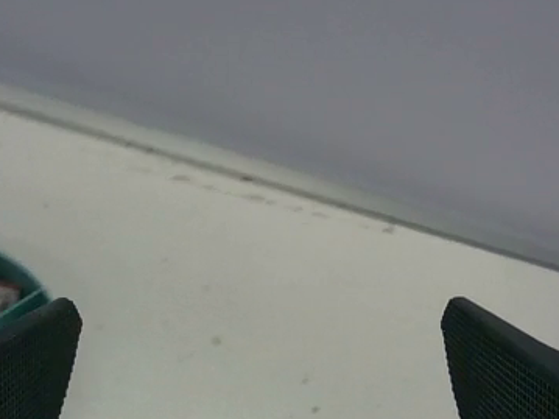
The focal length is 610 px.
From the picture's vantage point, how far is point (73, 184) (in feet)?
1.688

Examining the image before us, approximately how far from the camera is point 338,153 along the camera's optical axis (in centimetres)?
61.7

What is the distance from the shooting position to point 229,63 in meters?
0.507

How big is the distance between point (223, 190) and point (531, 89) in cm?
28.7

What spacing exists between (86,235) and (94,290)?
47 millimetres

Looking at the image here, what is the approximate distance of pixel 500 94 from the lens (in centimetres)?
52.4

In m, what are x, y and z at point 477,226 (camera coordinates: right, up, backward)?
(0.237, -0.021, -0.723)

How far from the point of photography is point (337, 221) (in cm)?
62.8

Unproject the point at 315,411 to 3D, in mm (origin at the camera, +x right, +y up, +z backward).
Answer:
(32, -180, -530)

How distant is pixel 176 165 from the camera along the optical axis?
0.568m

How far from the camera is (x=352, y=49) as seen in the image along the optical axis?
485 millimetres

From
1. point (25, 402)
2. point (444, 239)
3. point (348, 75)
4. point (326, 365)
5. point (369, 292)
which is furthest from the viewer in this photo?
point (444, 239)

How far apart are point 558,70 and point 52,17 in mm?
404

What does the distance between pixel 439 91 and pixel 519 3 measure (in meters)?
0.104

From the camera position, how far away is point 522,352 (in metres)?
0.107

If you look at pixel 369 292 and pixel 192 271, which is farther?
pixel 369 292

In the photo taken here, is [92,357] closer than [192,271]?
Yes

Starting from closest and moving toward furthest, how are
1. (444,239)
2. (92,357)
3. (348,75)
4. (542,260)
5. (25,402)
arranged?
1. (25,402)
2. (92,357)
3. (348,75)
4. (444,239)
5. (542,260)

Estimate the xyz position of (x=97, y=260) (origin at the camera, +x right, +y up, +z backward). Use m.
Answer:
(-0.149, -0.042, -0.497)

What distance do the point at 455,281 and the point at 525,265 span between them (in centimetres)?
12.4

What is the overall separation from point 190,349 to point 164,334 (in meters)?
0.026

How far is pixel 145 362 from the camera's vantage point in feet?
1.576

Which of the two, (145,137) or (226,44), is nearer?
(226,44)
